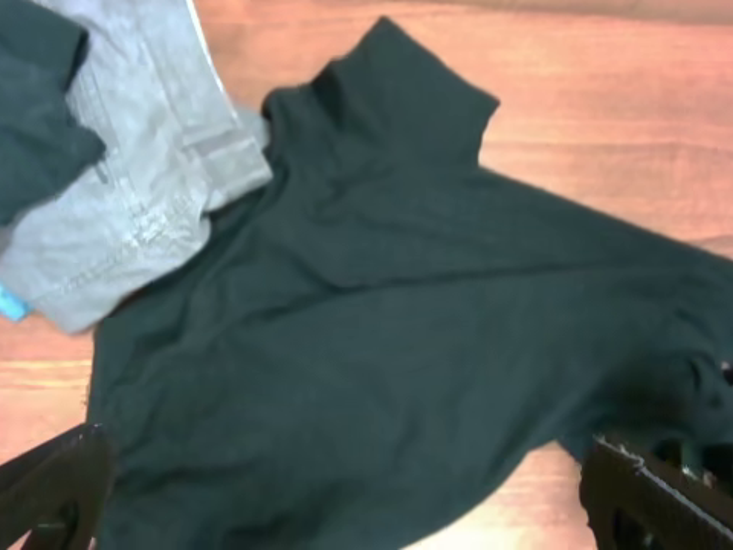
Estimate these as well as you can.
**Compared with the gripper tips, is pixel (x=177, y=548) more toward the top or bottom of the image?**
bottom

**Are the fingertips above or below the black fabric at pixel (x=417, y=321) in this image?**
below

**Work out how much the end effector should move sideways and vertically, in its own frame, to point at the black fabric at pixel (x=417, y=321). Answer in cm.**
right by 6.0 centimetres, down by 15.9 centimetres

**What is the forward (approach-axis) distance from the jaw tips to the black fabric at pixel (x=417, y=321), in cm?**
roughly 30.9 centimetres

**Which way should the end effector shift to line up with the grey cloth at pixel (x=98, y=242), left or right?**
left

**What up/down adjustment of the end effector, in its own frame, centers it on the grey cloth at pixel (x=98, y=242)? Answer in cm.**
down by 5.8 centimetres

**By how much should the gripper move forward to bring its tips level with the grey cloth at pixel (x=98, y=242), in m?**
roughly 0.249 metres

